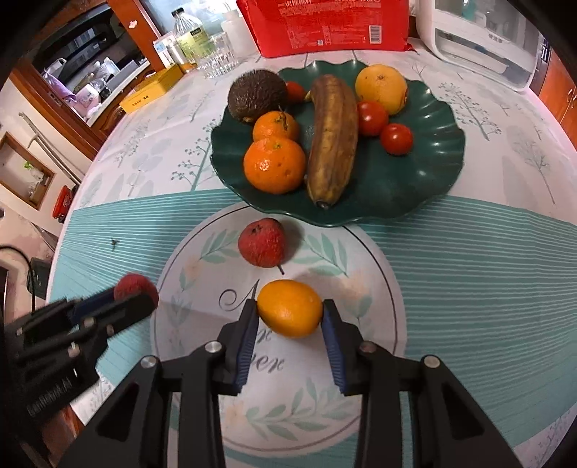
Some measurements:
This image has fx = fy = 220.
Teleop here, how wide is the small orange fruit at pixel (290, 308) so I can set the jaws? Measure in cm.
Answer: about 3.6 cm
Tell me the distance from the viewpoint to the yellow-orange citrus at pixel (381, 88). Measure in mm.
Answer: about 147 mm
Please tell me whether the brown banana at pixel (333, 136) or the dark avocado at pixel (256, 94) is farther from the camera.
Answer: the dark avocado
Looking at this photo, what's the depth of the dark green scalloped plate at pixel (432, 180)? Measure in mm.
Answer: about 130 mm
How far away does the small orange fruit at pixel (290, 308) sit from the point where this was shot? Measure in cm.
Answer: about 10.6 cm
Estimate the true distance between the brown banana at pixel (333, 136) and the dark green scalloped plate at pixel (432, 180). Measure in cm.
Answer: about 7.9 cm
